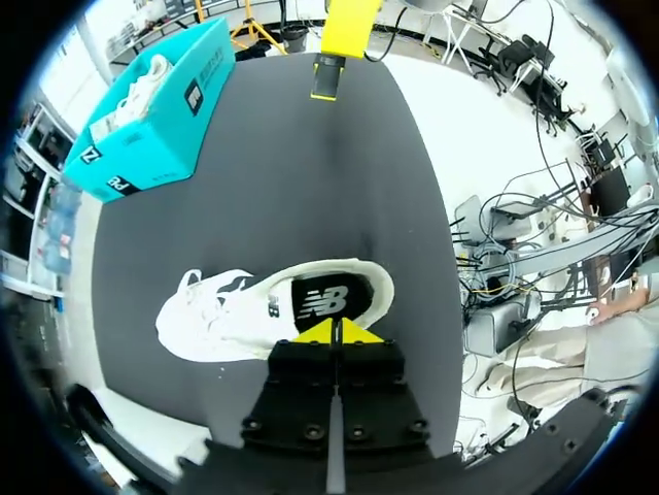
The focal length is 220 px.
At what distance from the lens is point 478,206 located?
827 mm

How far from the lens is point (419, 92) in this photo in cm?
148.6

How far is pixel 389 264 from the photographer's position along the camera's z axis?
11.26 inches

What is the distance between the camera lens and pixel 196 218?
10.96 inches

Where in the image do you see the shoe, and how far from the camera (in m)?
[228,310], 0.181 m

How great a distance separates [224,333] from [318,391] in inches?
6.05

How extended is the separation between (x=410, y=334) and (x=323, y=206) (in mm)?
213

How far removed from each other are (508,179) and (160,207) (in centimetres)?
212.7

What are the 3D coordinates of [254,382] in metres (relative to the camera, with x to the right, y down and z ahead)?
(-0.105, 0.184, 0.231)

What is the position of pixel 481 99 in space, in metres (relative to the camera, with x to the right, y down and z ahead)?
(1.680, -1.635, 1.630)

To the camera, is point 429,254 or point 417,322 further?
point 429,254

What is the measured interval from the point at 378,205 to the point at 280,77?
0.370 meters

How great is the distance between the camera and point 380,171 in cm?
32.1

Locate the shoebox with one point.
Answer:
(155,114)

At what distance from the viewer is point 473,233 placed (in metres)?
0.864

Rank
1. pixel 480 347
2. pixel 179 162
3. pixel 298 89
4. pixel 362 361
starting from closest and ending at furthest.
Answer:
pixel 362 361 → pixel 179 162 → pixel 298 89 → pixel 480 347

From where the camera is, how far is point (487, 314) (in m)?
0.752

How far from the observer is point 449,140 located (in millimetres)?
1356

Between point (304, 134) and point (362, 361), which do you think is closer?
point (362, 361)
